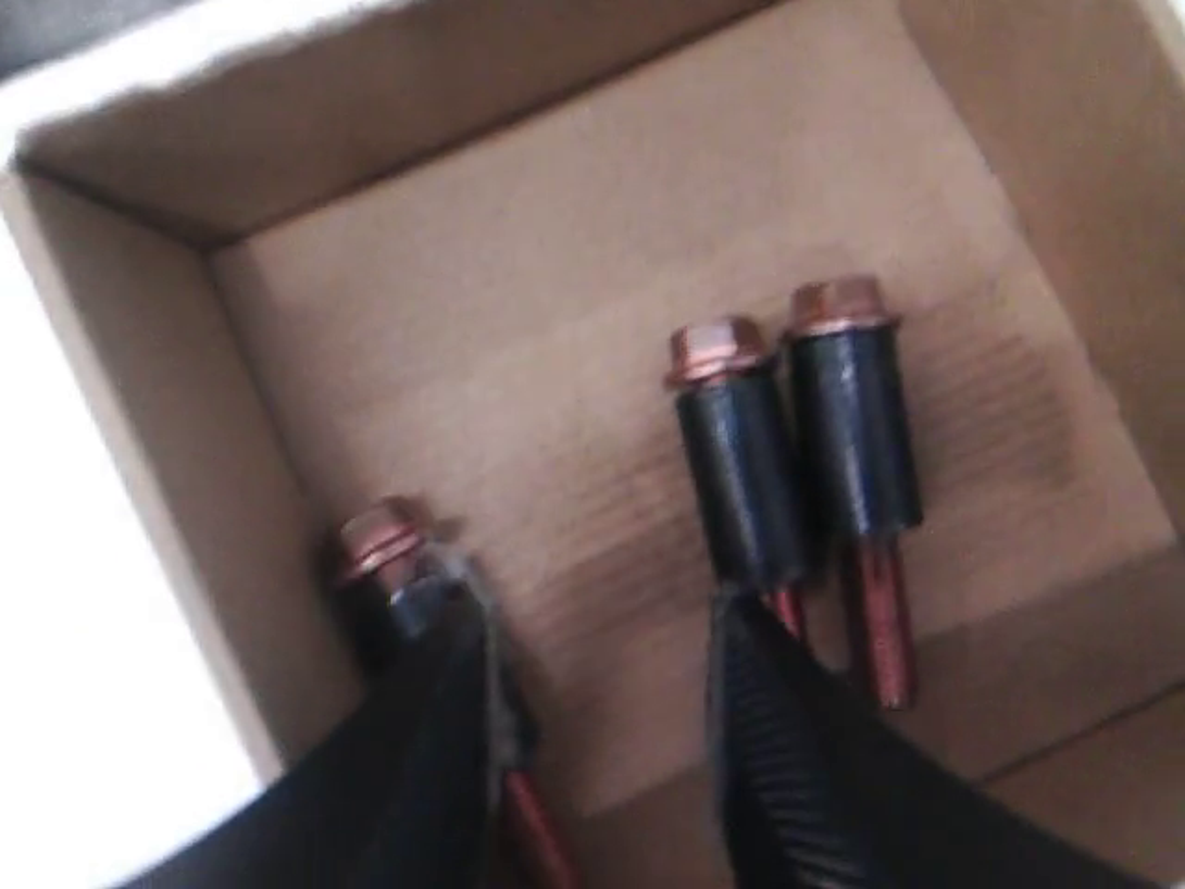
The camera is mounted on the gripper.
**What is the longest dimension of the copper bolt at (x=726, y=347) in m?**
0.015

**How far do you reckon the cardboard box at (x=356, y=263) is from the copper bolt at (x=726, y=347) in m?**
0.069

